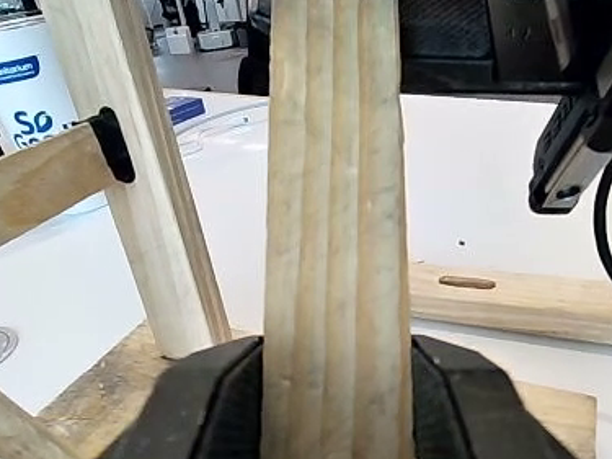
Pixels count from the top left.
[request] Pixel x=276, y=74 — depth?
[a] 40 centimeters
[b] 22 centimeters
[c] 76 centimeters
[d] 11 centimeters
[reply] [d]
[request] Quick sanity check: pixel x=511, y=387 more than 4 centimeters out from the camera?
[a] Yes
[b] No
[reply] [a]
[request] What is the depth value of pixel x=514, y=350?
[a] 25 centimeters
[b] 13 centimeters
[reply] [a]
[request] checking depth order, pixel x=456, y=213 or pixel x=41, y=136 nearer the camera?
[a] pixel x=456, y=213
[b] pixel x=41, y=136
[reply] [a]
